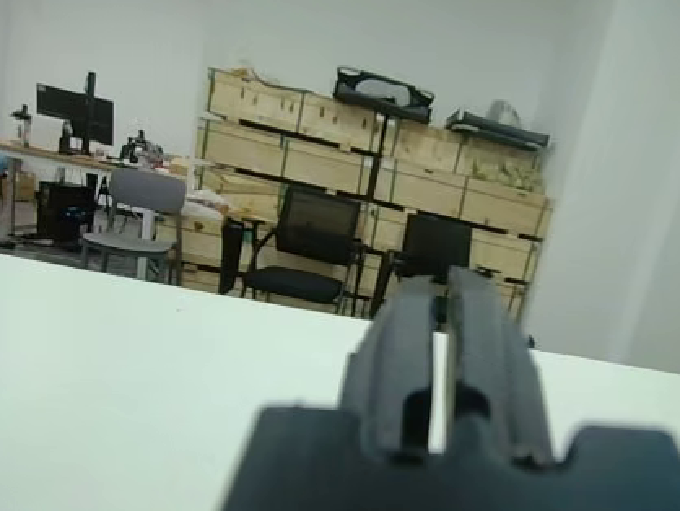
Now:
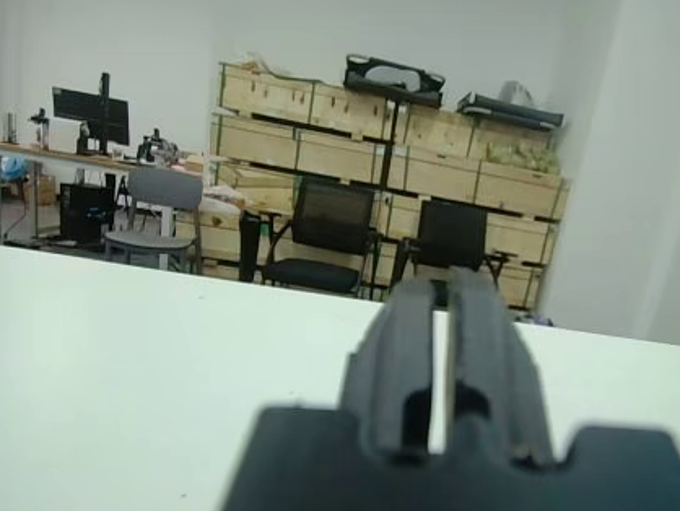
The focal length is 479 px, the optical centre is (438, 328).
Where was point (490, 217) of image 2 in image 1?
[475, 232]
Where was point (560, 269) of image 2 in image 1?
[542, 286]
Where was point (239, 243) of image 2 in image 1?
[221, 249]
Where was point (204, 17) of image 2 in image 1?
[195, 21]
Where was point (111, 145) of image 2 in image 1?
[94, 145]
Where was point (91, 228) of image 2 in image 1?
[69, 228]
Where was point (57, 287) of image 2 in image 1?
[32, 292]
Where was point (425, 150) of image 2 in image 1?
[412, 164]
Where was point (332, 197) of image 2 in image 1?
[318, 207]
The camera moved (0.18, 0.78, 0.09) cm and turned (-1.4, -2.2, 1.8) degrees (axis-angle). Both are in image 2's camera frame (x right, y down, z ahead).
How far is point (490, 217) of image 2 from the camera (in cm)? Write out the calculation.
Match in image 1: (475, 232)
Lens distortion: small
With the camera's turn undone = (475, 232) rotated by (1.4, 2.2, -1.8) degrees = (491, 218)
Parallax in x = 491 − 490 = 1 px, too small to triangulate
Depth ≈ 271.1 cm
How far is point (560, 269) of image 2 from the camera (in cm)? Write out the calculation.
Match in image 1: (542, 286)
Lens distortion: small
With the camera's turn undone = (542, 286) rotated by (1.4, 2.2, -1.8) degrees = (560, 270)
Parallax in y = 270 − 269 = 1 px, too small to triangulate
Depth ≈ 269.8 cm
